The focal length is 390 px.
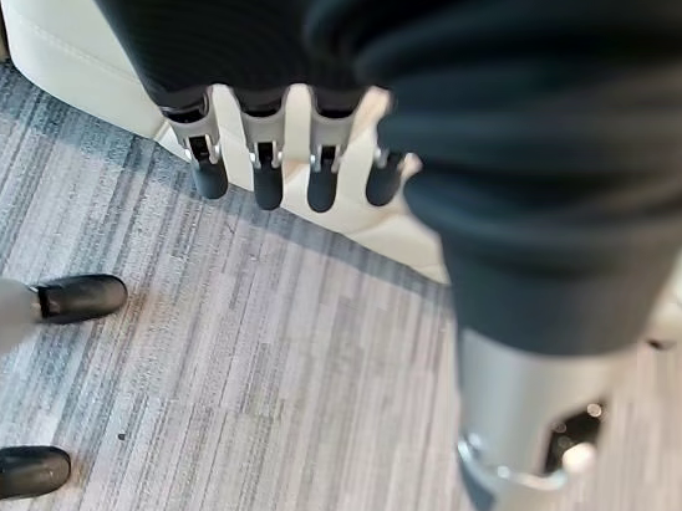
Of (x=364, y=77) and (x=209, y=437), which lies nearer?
(x=364, y=77)

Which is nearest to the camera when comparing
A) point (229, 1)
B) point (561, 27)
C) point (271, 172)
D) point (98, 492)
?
point (561, 27)

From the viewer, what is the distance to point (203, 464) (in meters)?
0.636

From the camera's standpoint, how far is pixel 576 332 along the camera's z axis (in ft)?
0.206

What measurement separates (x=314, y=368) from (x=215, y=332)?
0.693ft

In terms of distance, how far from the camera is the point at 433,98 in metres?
0.058

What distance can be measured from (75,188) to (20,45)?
20.3 cm

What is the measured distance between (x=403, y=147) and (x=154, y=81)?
6.4 cm

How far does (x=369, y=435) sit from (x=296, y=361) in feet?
0.791

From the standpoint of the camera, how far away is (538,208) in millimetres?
56

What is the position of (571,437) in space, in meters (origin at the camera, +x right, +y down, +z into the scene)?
(0.041, 0.033, 0.071)

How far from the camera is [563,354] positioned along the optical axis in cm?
6.5

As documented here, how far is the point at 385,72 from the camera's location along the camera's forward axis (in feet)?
0.203

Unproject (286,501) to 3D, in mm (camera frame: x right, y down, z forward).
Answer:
(-100, 453, 705)

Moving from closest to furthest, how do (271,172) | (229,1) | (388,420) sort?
1. (229,1)
2. (271,172)
3. (388,420)

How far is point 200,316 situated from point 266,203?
0.519m

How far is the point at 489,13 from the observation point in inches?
1.84

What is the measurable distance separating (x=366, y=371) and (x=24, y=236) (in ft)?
2.128

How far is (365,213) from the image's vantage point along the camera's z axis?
25.19 inches

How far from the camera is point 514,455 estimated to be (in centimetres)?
7.7

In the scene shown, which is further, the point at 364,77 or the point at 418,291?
the point at 418,291

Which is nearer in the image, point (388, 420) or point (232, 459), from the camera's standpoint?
point (232, 459)

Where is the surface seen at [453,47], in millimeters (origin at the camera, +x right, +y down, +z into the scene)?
(14, -27, 52)
